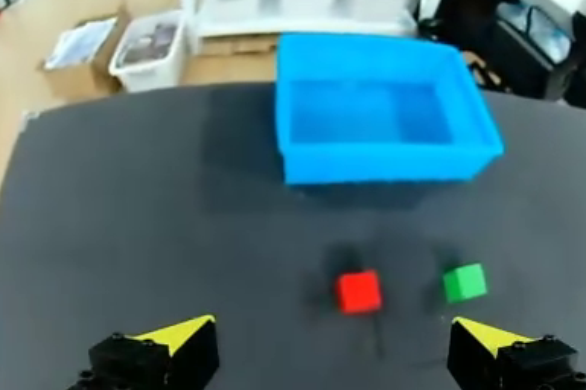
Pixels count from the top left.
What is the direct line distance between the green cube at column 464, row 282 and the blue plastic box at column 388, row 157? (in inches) Roughly 5 inches in a straight line.
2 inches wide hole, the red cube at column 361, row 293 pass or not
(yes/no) yes
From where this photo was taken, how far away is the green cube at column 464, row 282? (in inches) Roughly 11 inches from the viewpoint.
